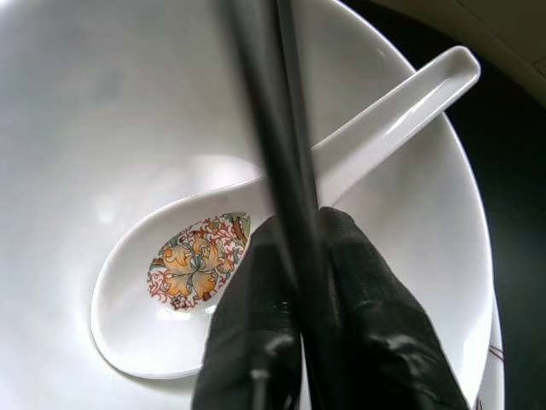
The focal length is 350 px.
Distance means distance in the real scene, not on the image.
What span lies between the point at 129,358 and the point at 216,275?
4.1 cm

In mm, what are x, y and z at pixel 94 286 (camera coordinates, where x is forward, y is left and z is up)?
(126, 66, -31)

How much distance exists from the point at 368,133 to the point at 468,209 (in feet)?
0.14

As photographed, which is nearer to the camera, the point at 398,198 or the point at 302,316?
the point at 302,316

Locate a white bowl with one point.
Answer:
(103, 103)

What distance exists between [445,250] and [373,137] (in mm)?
46

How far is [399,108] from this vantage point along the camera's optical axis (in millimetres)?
110

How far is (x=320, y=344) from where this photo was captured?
0.195ft

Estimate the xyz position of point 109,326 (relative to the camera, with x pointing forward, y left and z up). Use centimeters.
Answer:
(12.1, 5.7, -4.4)

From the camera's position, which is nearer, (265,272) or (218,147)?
(265,272)

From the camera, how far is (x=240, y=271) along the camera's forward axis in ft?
0.23

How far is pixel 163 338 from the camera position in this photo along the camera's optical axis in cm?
12.5

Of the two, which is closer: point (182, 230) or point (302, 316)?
point (302, 316)

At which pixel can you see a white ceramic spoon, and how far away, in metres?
(375, 128), 0.110 metres

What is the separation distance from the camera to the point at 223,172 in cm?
14.1

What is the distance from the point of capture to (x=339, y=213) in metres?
0.08

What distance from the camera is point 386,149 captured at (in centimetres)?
11.0

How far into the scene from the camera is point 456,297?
0.359 feet
